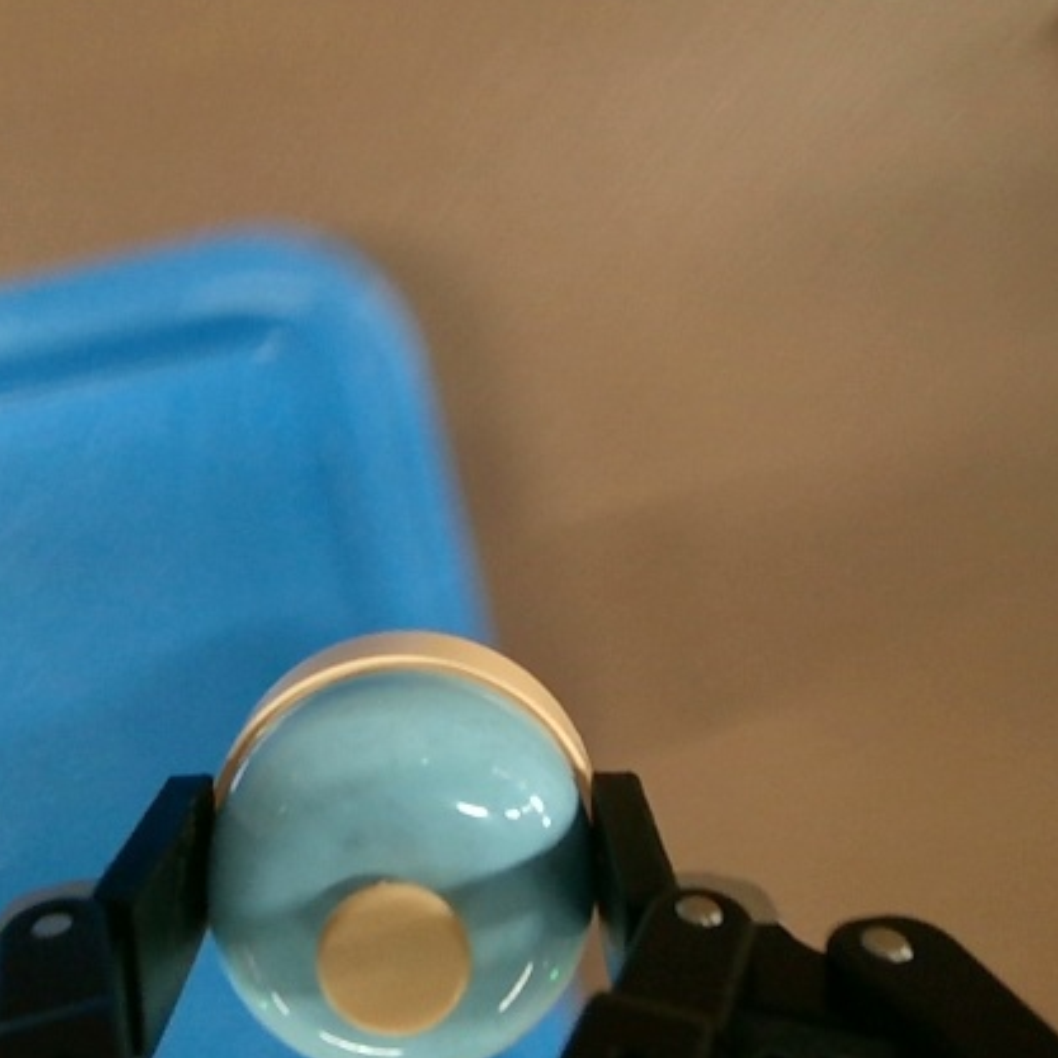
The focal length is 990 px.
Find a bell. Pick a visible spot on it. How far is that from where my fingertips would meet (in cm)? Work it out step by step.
Where the fingertips would meet: at (400, 815), depth ≈ 16.4 cm
Bell: at (402, 851), depth ≈ 12.8 cm
Ahead = object depth − fingertip depth = 12.8 − 16.4 = -3.6 cm
Right of the fingertips ≈ 0.3 cm
Down from the fingertips ≈ -0.8 cm
Total distance = √(ahead² + right² + down²) = √((-3.6)² + 0.3² + (-0.8)²) = 3.7 cm
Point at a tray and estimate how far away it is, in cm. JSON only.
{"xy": [29, 605], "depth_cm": 24.9}
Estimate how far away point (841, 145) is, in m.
0.246
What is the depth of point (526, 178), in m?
0.243
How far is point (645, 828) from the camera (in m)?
0.134
